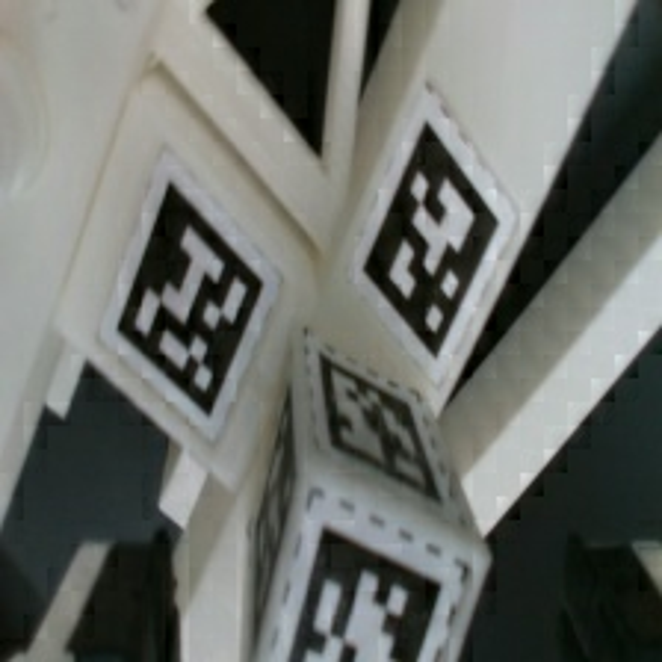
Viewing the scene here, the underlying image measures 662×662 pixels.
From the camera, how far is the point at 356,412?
81 mm

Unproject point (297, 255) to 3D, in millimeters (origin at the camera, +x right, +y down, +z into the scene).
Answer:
(-8, -8, 93)

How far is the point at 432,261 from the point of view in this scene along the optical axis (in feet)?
0.307

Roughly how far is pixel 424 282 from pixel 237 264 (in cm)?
3.7

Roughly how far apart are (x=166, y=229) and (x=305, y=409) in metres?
0.034

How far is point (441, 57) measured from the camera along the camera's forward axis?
3.40 inches

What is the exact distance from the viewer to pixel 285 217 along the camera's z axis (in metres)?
0.094

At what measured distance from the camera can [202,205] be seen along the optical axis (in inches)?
3.41

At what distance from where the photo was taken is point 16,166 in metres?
0.081

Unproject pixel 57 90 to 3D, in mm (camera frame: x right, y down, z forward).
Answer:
(-48, -23, 80)

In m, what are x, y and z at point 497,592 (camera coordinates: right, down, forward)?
(0.083, 0.077, 0.241)

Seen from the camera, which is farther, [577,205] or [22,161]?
[577,205]

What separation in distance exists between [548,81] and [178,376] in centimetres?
7.9

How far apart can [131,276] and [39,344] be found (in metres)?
0.020

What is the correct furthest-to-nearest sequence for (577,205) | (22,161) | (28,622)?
(28,622), (577,205), (22,161)

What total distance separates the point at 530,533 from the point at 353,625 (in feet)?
0.632

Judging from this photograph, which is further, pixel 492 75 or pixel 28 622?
pixel 28 622

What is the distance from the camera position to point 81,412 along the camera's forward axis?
19.5 cm

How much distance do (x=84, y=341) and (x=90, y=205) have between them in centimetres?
1.5

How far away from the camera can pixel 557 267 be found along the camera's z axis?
0.640 ft

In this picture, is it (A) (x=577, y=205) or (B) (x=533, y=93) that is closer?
(B) (x=533, y=93)

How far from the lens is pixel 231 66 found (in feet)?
0.288

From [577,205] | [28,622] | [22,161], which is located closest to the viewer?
[22,161]
